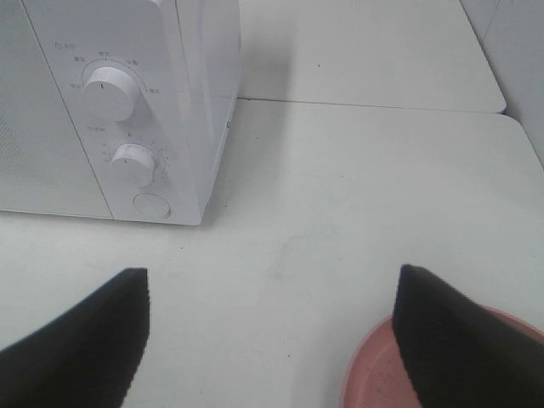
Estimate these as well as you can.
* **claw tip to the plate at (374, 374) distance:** 0.277 meters
